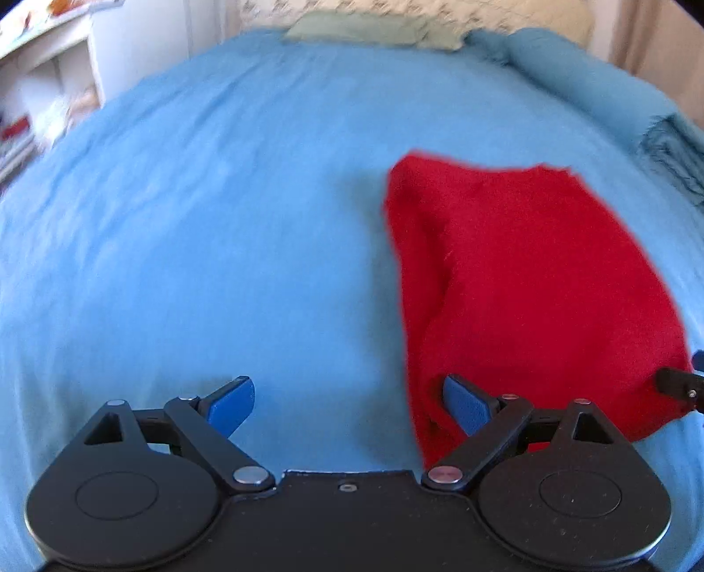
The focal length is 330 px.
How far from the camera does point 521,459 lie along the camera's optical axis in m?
0.06

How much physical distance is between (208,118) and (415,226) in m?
0.36

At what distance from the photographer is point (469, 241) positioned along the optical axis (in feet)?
0.60

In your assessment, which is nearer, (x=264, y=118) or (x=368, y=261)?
(x=368, y=261)

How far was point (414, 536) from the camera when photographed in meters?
0.04

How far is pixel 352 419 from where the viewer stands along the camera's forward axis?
0.14 m

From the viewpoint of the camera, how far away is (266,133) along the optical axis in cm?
33.6

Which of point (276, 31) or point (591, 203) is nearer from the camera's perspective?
point (591, 203)

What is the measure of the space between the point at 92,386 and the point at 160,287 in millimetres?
75

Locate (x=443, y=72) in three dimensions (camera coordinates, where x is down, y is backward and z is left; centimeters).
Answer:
(-54.0, -67.5, -22.9)

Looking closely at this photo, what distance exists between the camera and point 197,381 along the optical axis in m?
0.14

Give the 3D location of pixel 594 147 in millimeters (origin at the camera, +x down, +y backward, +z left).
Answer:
(-276, -462, -469)

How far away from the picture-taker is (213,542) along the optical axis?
0.04 metres

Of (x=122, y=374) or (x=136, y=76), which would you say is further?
(x=136, y=76)

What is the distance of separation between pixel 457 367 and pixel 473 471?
8.5cm

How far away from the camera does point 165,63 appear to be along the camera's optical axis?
828 mm

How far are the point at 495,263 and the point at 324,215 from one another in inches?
4.86

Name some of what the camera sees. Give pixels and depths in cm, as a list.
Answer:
- blue bedsheet (197, 246): 20.6 cm
- red cloth (528, 281): 16.8 cm
